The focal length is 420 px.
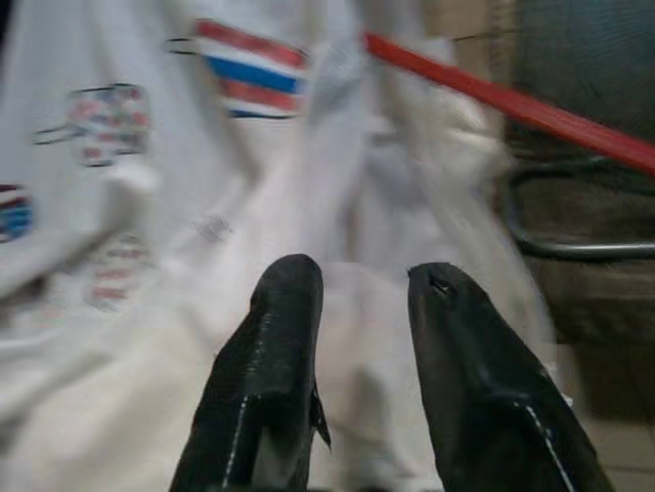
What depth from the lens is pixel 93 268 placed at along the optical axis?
0.696 ft

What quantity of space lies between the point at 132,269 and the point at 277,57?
11.9 cm

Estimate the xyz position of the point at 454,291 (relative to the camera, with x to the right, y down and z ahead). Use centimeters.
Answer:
(2.4, 0.9, 8.0)

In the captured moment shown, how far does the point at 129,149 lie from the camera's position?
197 millimetres

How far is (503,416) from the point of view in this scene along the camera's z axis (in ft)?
0.20

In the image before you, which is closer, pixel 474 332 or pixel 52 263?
pixel 474 332

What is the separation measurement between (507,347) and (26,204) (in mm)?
251

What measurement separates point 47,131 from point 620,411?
104.2 cm

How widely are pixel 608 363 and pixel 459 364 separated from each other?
3.259 ft

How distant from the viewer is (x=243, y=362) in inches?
2.51

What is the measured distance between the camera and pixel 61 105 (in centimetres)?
20.8

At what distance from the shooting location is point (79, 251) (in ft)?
0.70

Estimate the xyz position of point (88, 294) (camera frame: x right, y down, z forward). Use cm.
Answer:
(-12.3, 2.5, 21.1)

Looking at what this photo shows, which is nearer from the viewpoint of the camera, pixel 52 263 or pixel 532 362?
pixel 532 362

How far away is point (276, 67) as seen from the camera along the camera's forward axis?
16.5cm

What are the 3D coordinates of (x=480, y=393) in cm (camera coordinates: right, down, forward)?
(2.3, 2.2, 6.2)

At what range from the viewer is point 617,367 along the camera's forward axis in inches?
33.49

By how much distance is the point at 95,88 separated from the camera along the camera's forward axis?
7.83 inches

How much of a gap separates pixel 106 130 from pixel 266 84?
89 millimetres

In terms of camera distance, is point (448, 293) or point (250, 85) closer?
point (448, 293)

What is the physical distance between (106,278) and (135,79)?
0.10 meters
